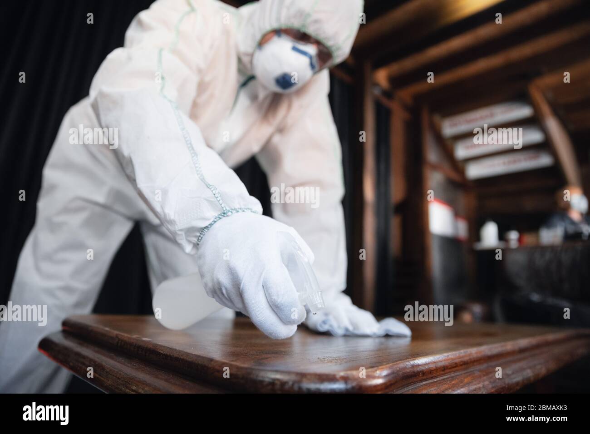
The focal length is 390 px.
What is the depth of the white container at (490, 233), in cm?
481.6
